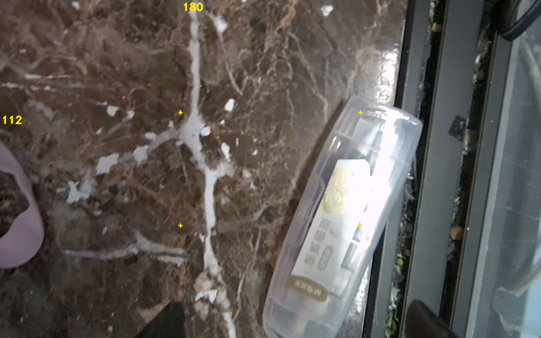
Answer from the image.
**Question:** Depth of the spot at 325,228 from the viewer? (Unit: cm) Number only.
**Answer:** 14.5

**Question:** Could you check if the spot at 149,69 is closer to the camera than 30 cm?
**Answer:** yes

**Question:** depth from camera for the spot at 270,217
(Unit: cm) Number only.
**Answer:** 16.6

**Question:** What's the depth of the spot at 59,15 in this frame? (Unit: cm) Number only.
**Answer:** 16.1

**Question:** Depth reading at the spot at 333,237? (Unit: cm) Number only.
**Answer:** 14.5

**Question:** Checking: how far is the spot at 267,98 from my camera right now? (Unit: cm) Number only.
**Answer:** 15.8

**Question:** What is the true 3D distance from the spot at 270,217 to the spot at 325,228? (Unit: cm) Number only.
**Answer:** 3.6

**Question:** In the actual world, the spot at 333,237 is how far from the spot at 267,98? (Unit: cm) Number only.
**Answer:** 8.0

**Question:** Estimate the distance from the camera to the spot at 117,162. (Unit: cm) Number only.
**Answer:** 16.8

